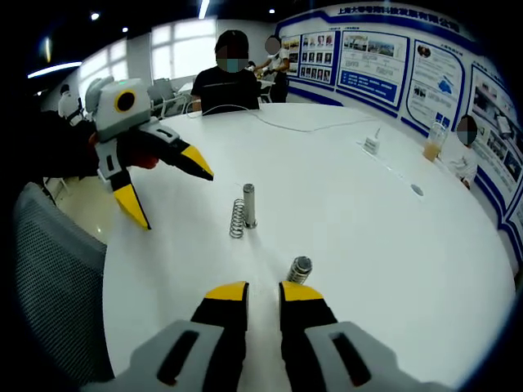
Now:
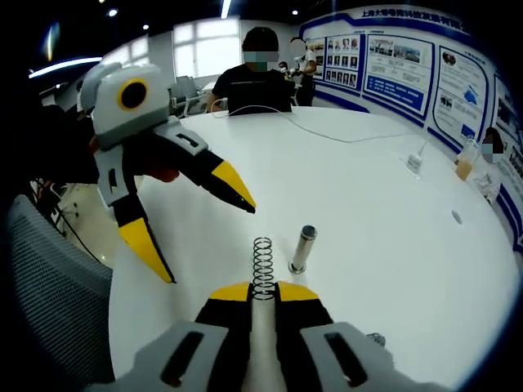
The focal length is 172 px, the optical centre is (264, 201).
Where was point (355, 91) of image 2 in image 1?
[329, 85]
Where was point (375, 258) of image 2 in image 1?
[321, 219]
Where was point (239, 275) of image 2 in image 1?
[206, 233]
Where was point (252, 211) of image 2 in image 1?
[211, 179]
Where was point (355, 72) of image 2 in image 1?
[329, 67]
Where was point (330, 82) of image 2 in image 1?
[304, 79]
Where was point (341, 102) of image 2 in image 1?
[315, 97]
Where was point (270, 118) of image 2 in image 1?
[239, 116]
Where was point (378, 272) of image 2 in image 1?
[324, 229]
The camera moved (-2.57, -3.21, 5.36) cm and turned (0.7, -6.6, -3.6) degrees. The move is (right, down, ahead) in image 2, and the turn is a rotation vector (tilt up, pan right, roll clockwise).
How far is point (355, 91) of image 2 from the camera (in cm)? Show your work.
Match in image 1: (329, 85)
Lens distortion: too large to triangulate
Depth ≈ 216.7 cm
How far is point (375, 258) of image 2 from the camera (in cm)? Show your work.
Match in image 1: (321, 219)
Lens distortion: too large to triangulate
Depth ≈ 15.5 cm
